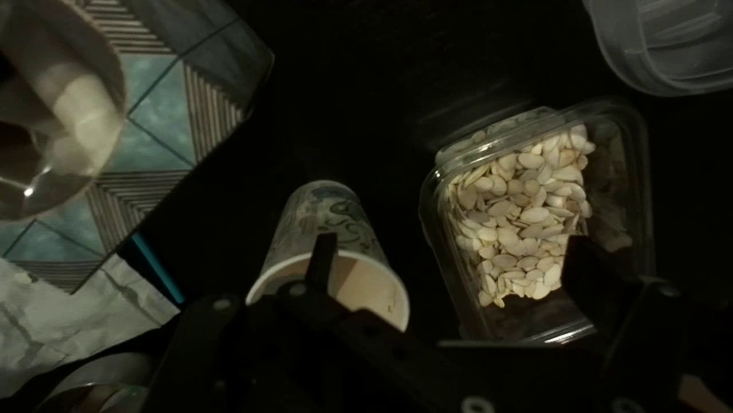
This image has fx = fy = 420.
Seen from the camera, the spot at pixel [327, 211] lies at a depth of 25.4 cm.
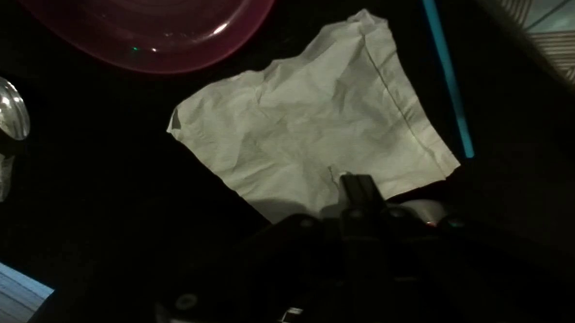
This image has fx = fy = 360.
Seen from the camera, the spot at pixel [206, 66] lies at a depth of 25.7 cm.
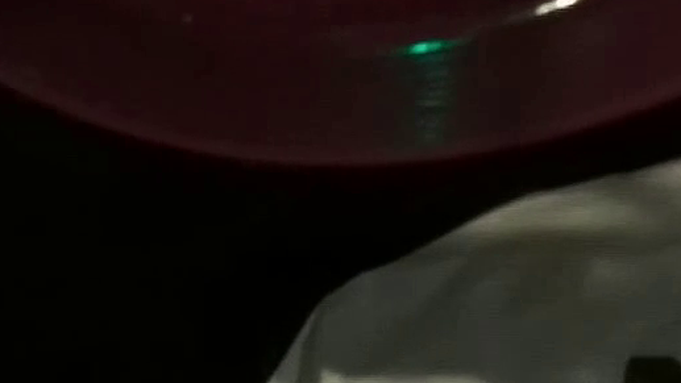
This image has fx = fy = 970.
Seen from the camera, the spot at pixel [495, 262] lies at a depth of 17.4 cm.
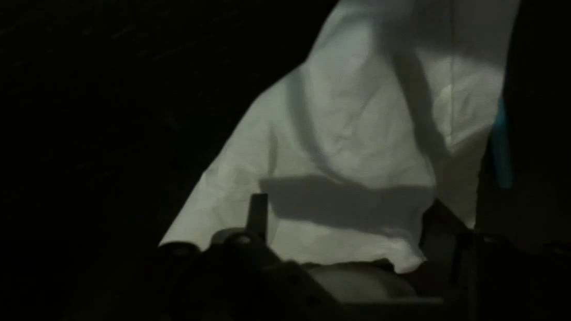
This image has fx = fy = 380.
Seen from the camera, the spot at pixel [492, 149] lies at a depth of 17.3 cm.
